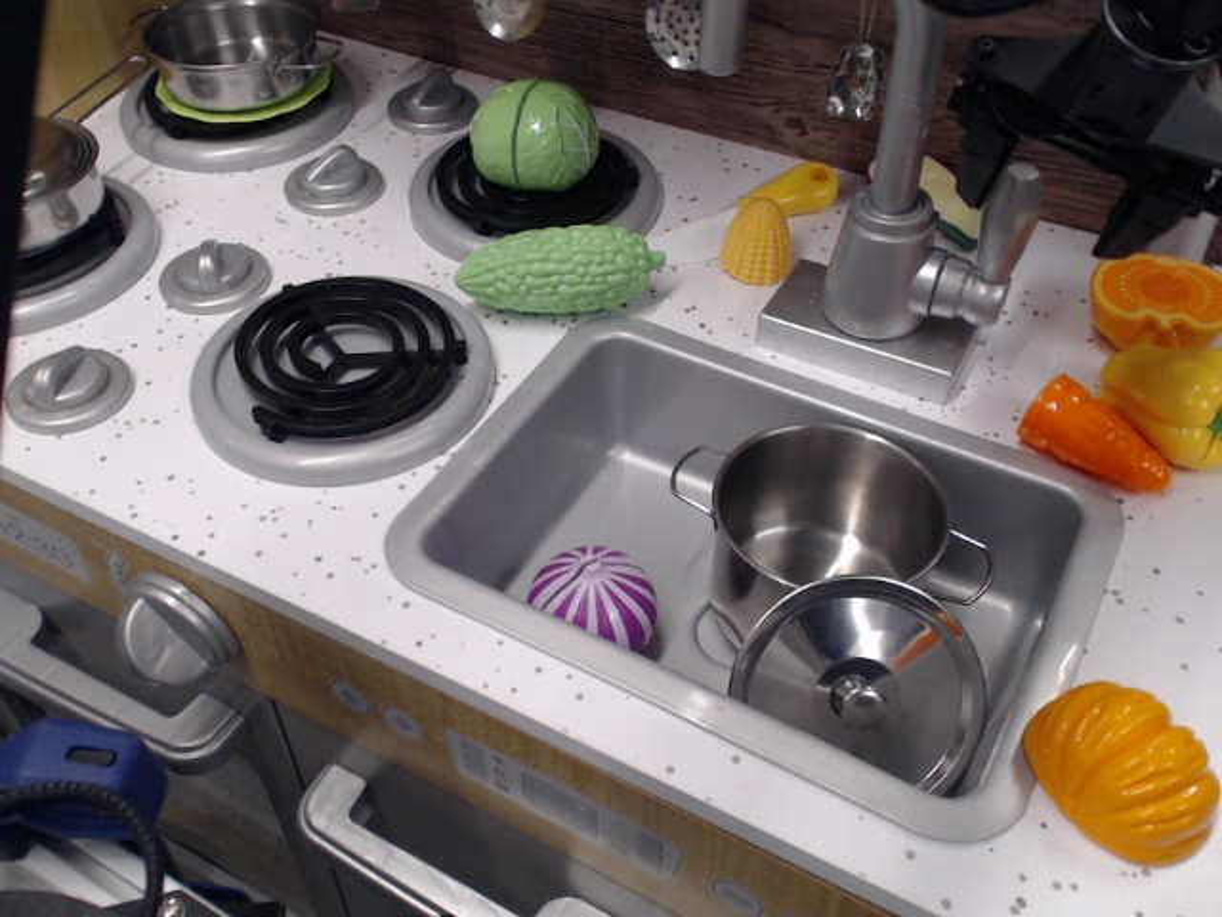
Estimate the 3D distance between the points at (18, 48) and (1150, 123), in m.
0.354
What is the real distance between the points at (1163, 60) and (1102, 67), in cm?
2.6
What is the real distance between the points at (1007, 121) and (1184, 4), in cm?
8.2
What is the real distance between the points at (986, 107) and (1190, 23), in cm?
8.2
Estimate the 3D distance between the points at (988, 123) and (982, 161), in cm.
2.0
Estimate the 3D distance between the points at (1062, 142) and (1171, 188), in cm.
4.0
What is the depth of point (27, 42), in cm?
11.7
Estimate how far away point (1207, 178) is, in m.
0.392
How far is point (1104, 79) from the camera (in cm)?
36.7
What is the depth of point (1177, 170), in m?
0.398
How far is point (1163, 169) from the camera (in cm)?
39.9
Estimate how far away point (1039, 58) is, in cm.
39.4
